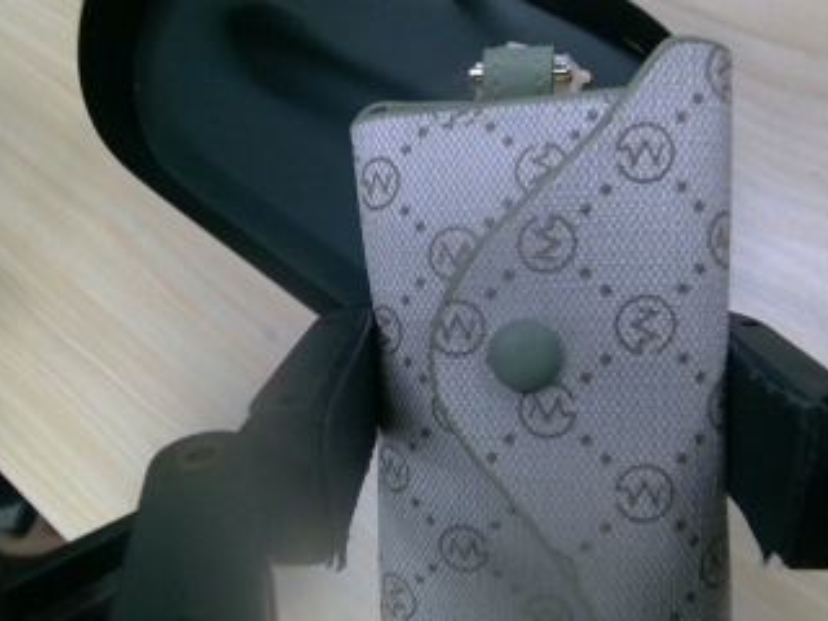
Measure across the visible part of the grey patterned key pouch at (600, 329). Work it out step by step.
Actual size ≈ 5.1 cm
Edge pixels: (381, 329), (725, 329)
Size in pixels = 725 − 381 = 344 px
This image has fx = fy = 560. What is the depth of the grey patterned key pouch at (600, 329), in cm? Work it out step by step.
Distance = focal length × actual size / size in pixels = 560 × 5.1 / 344 = 8.3 cm
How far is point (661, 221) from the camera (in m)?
0.08
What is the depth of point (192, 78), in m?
0.27
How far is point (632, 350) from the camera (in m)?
0.08
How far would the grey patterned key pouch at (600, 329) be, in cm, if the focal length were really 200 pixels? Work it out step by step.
Distance = focal length × actual size / size in pixels = 200 × 5.1 / 344 = 3.0 cm
